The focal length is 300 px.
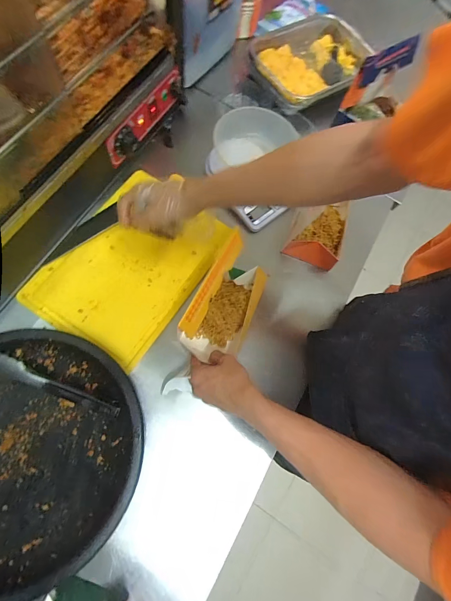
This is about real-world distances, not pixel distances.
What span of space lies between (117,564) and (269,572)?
3.808 ft

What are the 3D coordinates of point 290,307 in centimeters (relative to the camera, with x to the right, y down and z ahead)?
(12.7, 1.4, 57.5)

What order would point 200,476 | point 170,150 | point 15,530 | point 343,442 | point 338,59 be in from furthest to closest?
point 338,59 → point 170,150 → point 200,476 → point 15,530 → point 343,442

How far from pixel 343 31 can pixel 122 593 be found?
1245mm

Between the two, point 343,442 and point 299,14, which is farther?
point 299,14

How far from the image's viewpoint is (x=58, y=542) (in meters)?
0.409

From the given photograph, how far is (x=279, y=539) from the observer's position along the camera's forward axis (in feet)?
4.406

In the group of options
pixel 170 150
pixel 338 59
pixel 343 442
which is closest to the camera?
pixel 343 442

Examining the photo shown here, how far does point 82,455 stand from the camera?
17.77 inches

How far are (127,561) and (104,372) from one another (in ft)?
0.934

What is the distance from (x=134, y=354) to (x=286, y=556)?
1.385 m

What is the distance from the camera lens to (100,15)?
0.481 meters

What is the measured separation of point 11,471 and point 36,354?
172mm

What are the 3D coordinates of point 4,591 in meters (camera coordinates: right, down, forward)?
(-0.285, 0.374, 0.381)

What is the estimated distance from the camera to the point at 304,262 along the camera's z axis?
620 millimetres

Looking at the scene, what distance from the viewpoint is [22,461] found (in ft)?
1.464

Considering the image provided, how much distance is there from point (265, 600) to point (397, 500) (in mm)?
1382

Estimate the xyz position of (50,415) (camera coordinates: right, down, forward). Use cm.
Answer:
(-27.6, 18.1, 46.6)

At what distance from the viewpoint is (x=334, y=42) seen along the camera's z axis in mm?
772

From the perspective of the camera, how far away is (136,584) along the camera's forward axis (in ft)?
1.424

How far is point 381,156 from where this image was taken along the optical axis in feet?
1.020

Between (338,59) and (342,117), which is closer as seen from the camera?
(342,117)

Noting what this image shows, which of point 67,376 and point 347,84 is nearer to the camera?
point 67,376
